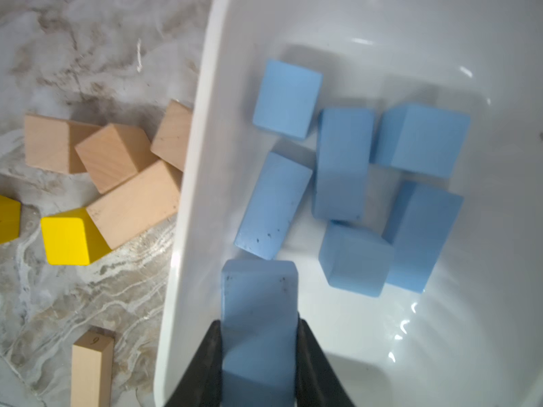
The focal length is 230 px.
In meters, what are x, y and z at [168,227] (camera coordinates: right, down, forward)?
(-0.076, 0.016, 0.164)

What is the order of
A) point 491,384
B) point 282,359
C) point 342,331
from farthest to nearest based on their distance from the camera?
1. point 342,331
2. point 491,384
3. point 282,359

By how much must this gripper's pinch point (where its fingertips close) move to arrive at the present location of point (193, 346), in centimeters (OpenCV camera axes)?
(-4.1, 2.8, 3.6)

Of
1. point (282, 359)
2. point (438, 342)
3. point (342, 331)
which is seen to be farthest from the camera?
point (342, 331)

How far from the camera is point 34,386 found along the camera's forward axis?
0.198 m

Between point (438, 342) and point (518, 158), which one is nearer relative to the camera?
point (518, 158)

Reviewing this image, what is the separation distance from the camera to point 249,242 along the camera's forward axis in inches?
5.64

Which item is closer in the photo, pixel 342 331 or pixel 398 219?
pixel 398 219

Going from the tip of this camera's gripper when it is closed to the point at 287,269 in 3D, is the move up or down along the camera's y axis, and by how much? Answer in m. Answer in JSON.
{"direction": "up", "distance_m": 0.027}

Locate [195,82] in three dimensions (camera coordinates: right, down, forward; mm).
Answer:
(-50, -73, 145)

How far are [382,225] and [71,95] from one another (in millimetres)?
227

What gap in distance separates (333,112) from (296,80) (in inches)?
1.12

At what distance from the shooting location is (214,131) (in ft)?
0.309

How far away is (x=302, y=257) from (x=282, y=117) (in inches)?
3.55

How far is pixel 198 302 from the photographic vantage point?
5.02 inches

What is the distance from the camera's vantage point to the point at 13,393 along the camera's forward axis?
0.201m

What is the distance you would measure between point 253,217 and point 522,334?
136 millimetres

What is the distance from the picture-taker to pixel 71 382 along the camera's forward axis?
0.177 metres

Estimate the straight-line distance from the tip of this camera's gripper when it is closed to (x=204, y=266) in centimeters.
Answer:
4.8

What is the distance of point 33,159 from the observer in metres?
0.129

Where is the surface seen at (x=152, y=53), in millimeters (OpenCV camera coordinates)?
(-77, -91, 143)

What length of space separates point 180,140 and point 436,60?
0.500 ft

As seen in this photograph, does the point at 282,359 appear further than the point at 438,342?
No

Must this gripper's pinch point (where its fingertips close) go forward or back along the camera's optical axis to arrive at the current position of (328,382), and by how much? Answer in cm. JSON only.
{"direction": "back", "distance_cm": 3.1}

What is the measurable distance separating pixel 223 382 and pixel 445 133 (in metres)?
0.142

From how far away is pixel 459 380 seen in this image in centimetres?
13.1

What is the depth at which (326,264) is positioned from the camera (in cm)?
14.1
